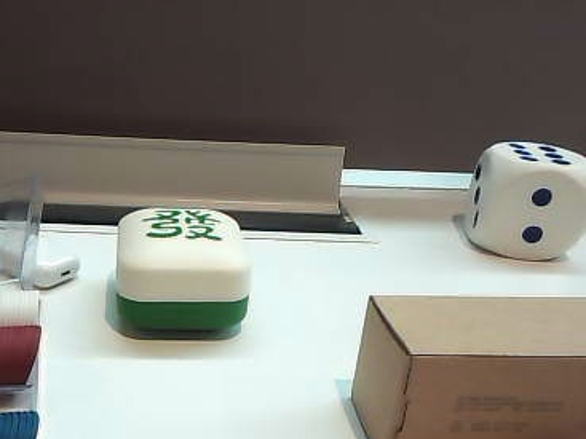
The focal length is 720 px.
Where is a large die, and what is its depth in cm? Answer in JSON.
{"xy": [530, 192], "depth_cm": 59.0}
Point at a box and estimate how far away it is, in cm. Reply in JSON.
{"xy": [467, 380], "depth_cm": 34.6}
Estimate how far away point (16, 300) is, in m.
0.425
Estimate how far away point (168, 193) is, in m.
0.714
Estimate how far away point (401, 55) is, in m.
0.697
